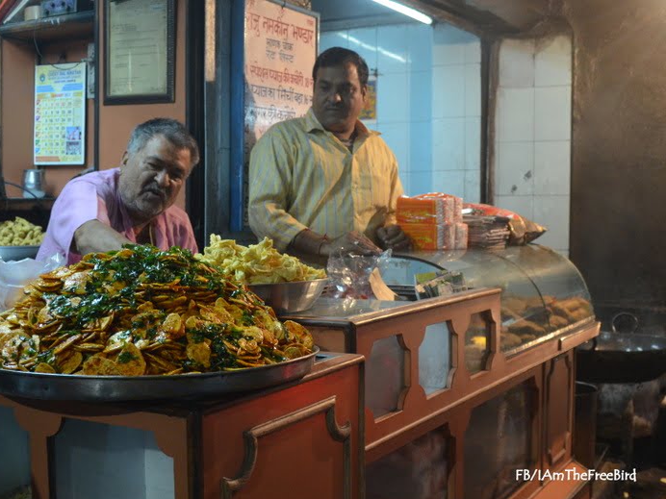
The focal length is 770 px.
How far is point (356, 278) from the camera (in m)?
2.406
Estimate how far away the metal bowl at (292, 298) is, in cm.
193.1
